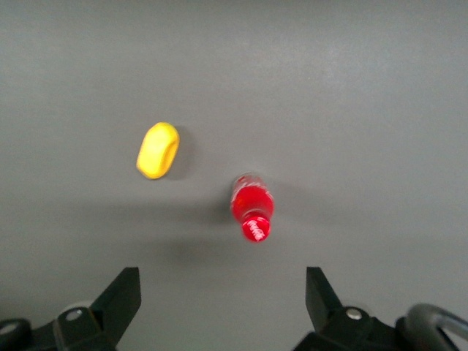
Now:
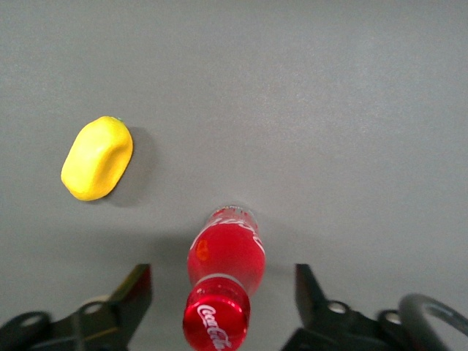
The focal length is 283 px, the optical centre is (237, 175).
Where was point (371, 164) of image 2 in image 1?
[339, 137]
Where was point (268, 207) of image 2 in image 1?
[271, 172]
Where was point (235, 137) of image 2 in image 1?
[246, 127]
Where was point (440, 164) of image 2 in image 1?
[387, 133]
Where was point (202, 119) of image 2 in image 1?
[222, 117]
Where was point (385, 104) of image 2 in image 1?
[347, 95]
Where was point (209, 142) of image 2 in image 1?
[229, 132]
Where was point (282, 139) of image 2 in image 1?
[278, 125]
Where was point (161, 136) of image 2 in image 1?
[196, 131]
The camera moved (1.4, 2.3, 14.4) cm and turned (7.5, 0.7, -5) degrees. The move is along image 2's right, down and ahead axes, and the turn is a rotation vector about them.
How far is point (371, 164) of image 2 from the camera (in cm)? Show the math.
In image 1: (339, 137)
Lens distortion: small
With the camera's turn undone = (339, 137) rotated by (-7.5, -0.7, 5) degrees = (336, 183)
Shift in x = 336 - 371 = -35 px
Pixels from centre = 336 - 237 = 99 px
Depth = (focal length * move right - pixels from centre * move ahead) / shift = (283 * 1.4 - 99 * 14.4) / (-35) = (396.2 - 1425.6) / (-35) = -1029.4 / (-35) = 29.4 cm
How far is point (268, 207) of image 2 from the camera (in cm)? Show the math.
In image 1: (271, 172)
Lens distortion: small
With the camera's turn undone = (271, 172) rotated by (-7.5, -0.7, 5) degrees = (266, 212)
Shift in y = 212 - 207 = 5 px, too small to triangulate
Depth by eye ~ 29.1 cm
